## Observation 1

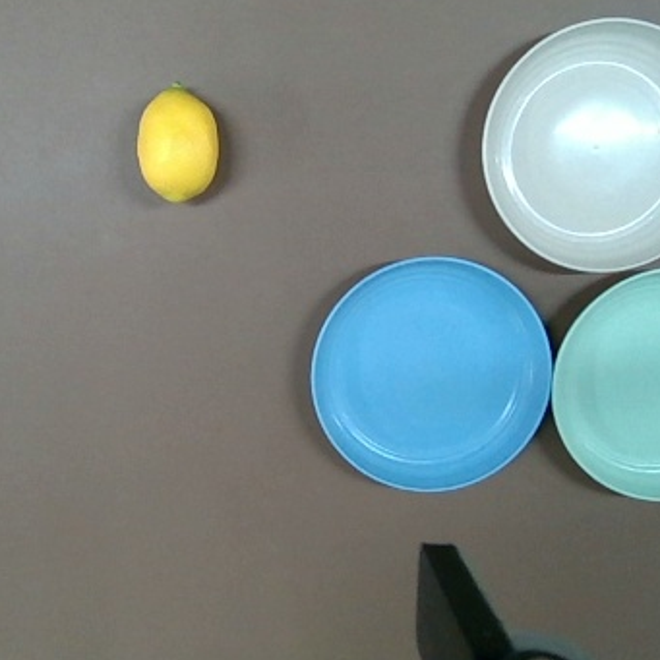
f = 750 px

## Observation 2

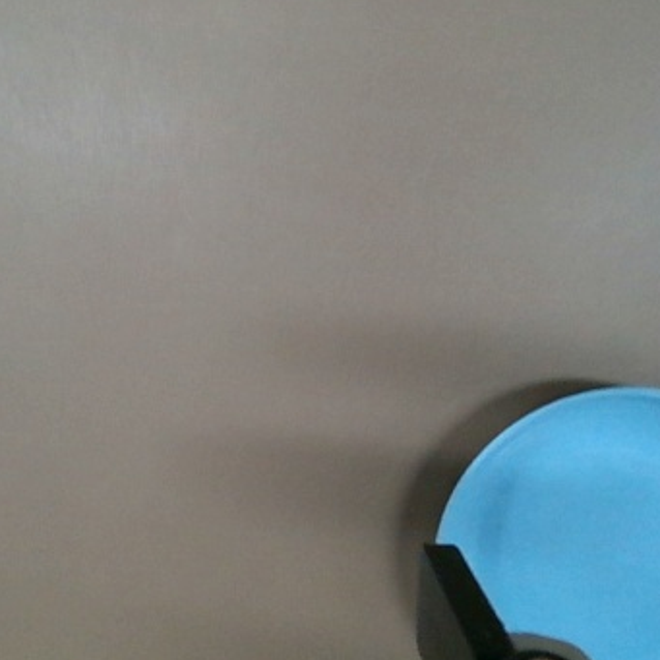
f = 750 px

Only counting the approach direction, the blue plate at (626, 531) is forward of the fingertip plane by 246 millimetres.
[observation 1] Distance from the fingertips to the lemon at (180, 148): 438 millimetres.
